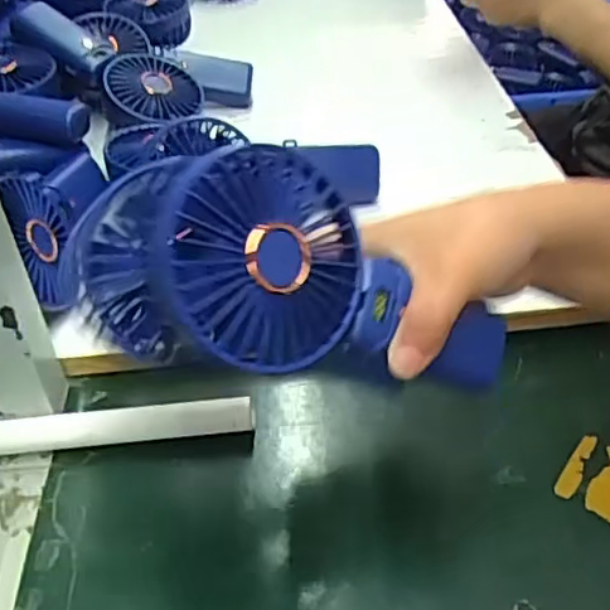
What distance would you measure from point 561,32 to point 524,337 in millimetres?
422

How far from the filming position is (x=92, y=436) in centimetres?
44.5

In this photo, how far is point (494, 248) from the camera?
1.111ft

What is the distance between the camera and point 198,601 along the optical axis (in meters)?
0.374

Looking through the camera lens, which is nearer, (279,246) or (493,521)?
(279,246)

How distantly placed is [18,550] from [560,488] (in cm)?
29.9

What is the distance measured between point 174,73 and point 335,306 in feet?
1.537

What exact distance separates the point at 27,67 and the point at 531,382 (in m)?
0.488

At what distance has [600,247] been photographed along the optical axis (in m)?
0.373

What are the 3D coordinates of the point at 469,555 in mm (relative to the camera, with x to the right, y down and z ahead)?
(86, 131, 385)

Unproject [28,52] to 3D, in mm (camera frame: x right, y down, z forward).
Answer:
(-236, -216, 679)

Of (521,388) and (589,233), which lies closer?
(589,233)

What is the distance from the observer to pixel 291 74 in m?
1.177

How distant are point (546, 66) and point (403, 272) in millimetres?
1118

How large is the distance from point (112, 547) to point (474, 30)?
124.9cm

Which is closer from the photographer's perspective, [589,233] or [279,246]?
[279,246]

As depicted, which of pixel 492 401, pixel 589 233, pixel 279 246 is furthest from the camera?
pixel 492 401

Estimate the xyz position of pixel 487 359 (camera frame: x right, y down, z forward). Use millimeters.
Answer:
(121, 36, 492)

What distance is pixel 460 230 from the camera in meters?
0.345

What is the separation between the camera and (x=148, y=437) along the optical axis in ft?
1.469

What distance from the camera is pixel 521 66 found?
1.302 meters

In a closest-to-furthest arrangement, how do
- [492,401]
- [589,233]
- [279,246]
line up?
[279,246] → [589,233] → [492,401]

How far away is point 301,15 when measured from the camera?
117.1 cm
